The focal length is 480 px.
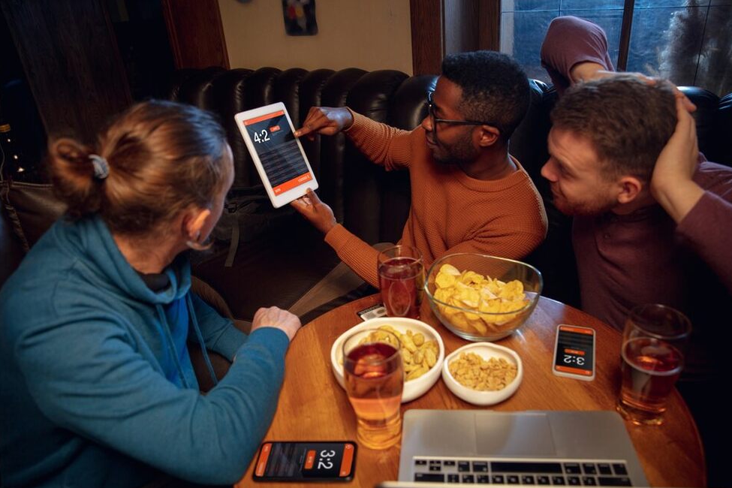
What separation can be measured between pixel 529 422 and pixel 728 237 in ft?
1.65

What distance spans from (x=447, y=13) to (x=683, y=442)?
77.4 inches

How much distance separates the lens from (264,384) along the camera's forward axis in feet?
2.93

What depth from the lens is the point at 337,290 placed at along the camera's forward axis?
71.8 inches

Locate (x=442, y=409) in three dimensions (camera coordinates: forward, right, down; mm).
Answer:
(878, 141, 306)

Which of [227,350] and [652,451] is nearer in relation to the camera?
[652,451]

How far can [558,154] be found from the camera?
1.12m

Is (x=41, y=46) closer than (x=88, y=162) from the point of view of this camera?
No

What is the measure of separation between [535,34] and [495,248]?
56.6 inches

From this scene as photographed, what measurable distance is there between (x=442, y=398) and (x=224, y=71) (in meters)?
2.46

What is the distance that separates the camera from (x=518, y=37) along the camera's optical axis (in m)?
2.34

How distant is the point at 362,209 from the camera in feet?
6.88

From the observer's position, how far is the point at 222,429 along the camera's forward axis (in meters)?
0.78

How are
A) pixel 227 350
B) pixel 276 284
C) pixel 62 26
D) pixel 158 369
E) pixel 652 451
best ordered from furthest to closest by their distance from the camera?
1. pixel 62 26
2. pixel 276 284
3. pixel 227 350
4. pixel 158 369
5. pixel 652 451

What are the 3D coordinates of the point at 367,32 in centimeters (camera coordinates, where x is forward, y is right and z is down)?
(248, 1, -110)

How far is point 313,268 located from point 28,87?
7.47 feet

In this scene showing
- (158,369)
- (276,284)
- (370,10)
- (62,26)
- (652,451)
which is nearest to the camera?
(652,451)

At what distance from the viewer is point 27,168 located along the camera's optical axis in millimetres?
2250

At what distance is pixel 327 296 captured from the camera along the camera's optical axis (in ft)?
5.91

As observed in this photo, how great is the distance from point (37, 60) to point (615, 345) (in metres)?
3.34

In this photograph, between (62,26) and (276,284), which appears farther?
(62,26)

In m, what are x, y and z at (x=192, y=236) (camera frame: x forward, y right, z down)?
(0.93, -0.34, -0.01)

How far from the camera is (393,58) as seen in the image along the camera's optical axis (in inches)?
96.4
